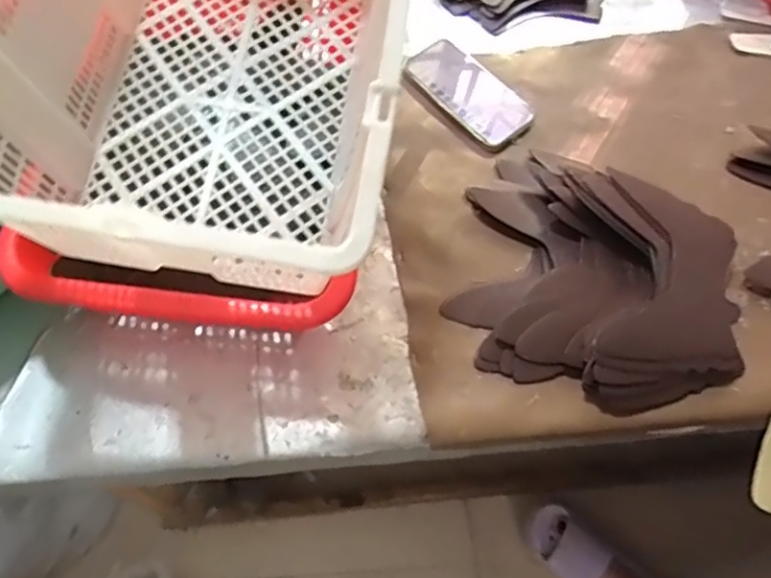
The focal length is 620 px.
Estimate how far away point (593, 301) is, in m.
0.572
